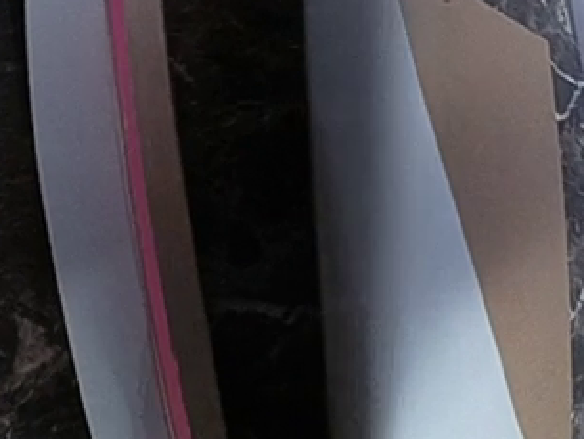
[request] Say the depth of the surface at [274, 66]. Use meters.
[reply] Approx. 0.239 meters
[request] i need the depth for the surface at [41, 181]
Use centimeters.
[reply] Approx. 16.3 centimeters
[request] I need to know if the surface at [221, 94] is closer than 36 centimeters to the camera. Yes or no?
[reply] Yes
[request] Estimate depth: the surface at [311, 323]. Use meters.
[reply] Approx. 0.249 meters
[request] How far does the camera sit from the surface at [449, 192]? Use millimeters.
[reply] Approx. 332 millimeters
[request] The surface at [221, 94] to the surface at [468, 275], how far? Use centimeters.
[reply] Approx. 18.7 centimeters
